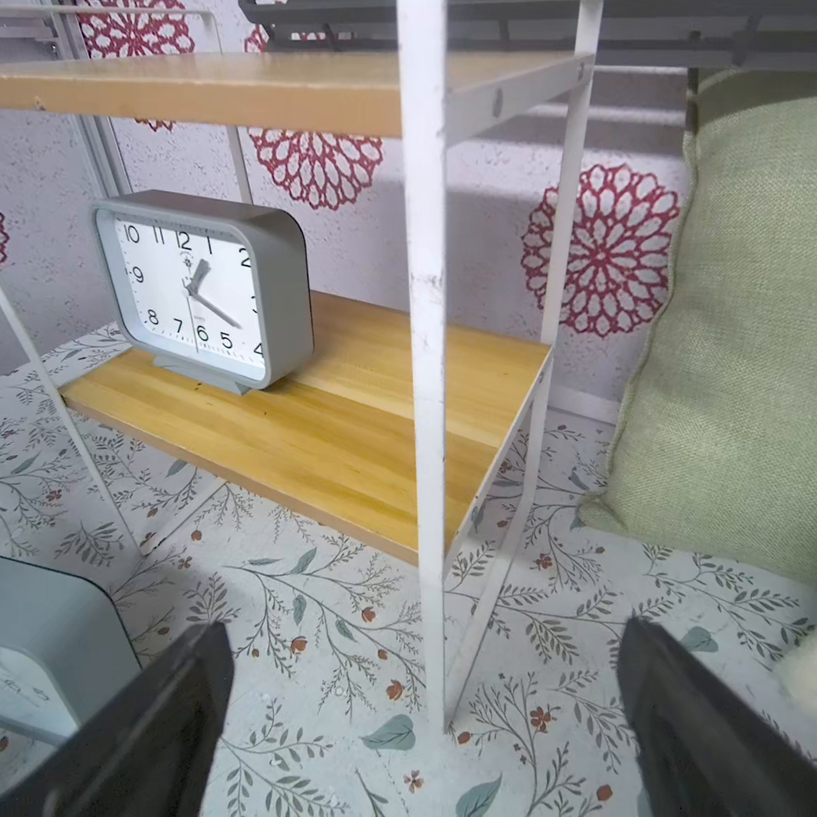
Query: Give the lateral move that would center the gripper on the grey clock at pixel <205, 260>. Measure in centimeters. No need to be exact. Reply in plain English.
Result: Taken left-right from the claw, the grey clock at pixel <205, 260> is located 14 centimeters left.
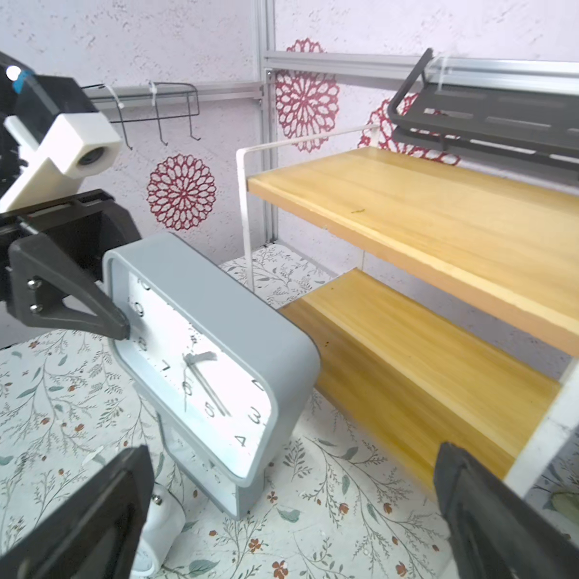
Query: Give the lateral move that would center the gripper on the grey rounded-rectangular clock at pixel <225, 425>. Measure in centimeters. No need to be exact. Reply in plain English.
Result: Taken left-right from the claw, the grey rounded-rectangular clock at pixel <225, 425> is located 4 centimeters left.
